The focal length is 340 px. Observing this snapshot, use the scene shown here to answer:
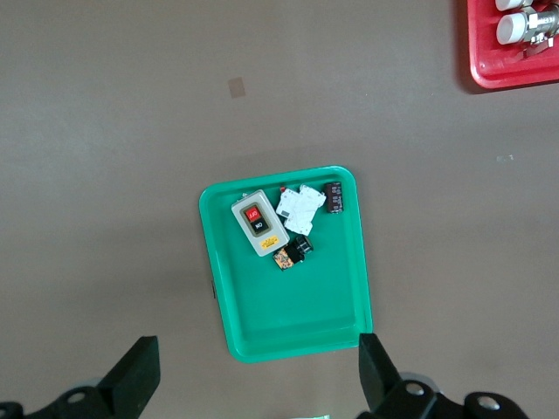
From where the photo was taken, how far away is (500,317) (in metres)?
0.64

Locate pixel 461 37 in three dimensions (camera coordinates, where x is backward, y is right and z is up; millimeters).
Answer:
(-543, 291, 284)

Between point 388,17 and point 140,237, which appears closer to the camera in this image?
point 388,17

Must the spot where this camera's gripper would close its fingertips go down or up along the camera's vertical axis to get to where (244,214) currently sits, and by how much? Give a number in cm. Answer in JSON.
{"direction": "up", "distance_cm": 6.1}

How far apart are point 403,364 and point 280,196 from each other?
41.0 cm

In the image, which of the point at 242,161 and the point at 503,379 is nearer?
the point at 242,161

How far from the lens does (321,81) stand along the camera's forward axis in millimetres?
553

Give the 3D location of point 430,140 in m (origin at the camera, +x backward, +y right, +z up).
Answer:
(-0.574, 0.252, 0.123)

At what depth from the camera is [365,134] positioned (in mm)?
570

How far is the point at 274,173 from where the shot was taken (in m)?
0.58

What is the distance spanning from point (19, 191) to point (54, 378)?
0.36 metres

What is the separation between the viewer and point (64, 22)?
0.53m

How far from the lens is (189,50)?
541mm

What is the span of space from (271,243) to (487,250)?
1.303ft

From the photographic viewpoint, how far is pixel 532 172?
1.924ft

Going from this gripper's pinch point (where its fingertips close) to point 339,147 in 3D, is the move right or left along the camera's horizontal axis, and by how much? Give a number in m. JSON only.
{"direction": "right", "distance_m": 0.107}

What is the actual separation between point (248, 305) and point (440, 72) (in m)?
0.52

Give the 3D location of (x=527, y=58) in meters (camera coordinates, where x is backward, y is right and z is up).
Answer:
(-0.549, 0.402, 0.254)

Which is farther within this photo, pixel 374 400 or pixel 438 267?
pixel 438 267

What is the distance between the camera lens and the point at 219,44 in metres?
0.54

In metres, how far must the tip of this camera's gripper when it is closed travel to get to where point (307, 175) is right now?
0.42

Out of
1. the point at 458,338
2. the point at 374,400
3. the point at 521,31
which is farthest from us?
the point at 458,338

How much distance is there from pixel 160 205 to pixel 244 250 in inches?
6.55

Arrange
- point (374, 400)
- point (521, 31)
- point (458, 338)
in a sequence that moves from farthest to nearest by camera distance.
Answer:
1. point (458, 338)
2. point (521, 31)
3. point (374, 400)

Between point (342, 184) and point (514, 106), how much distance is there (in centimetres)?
31.8

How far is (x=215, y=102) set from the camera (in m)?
0.56

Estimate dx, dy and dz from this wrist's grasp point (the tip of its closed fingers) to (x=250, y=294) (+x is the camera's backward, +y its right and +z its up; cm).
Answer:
(-45.4, -4.8, -8.6)
